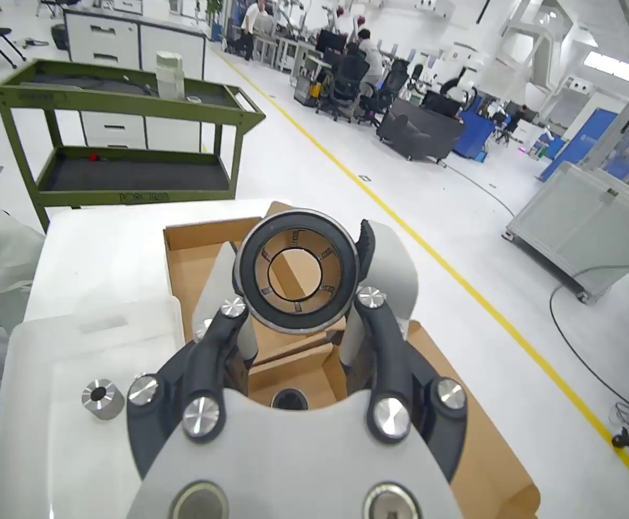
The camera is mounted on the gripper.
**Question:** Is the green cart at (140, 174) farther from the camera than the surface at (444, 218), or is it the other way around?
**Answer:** The surface at (444, 218).

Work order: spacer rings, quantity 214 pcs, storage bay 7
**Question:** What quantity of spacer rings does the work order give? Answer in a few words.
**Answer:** 214 pcs

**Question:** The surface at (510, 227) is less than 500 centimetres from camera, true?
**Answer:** Yep.

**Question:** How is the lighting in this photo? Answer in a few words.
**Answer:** Bright, with washed-out white areas

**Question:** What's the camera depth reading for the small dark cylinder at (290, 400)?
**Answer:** Roughly 35 centimetres.

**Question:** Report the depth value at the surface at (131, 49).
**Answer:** Roughly 123 centimetres.

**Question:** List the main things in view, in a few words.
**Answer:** Gripper, ring-shaped part, cardboard box, metal cylinder, plastic tray, cart, cabinets, chairs, people

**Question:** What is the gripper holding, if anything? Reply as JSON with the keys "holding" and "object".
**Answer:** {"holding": true, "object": "dark ring-shaped part with a brown segmented inner ring"}

